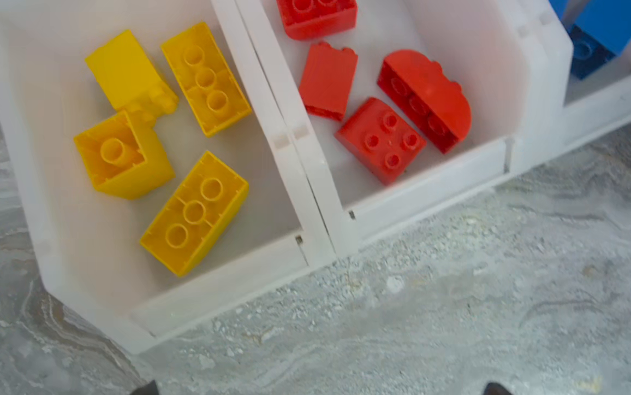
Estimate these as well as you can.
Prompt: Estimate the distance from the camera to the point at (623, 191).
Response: 23.3cm

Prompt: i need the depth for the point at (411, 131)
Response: 21.5cm

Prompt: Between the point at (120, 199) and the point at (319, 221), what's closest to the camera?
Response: the point at (319, 221)

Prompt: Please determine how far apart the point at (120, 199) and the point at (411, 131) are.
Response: 17.8cm

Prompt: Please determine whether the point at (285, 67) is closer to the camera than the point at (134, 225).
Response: yes

